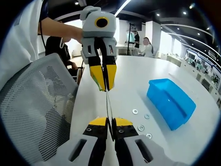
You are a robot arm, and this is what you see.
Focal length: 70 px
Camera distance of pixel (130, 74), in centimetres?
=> Roughly 35.5 centimetres from the viewpoint.
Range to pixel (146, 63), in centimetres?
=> Maybe 55.4 centimetres.
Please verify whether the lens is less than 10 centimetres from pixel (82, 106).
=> No
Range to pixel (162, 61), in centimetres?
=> It's about 76.0 centimetres away.
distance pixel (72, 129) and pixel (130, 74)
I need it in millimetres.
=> 330 millimetres
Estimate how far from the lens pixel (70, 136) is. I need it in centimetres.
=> Around 10.8 centimetres.
